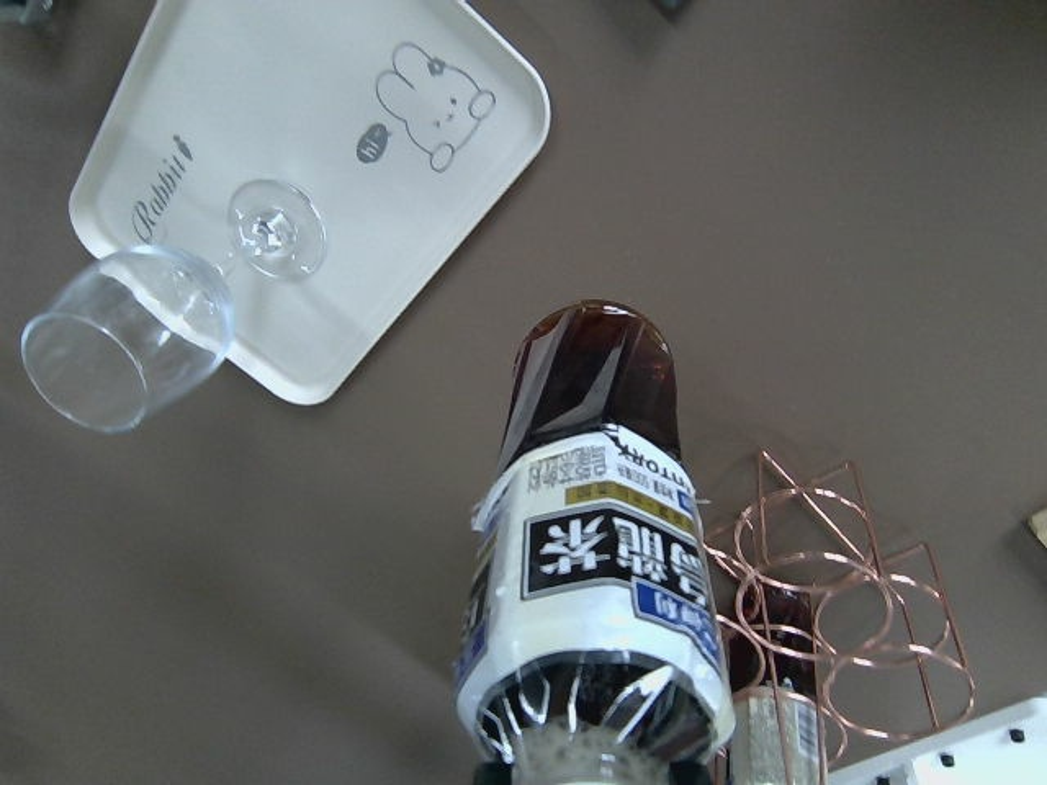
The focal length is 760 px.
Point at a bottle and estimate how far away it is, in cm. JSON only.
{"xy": [591, 671], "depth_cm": 15.3}
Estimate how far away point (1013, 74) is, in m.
0.39
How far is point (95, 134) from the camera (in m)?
0.50
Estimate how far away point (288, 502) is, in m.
0.65
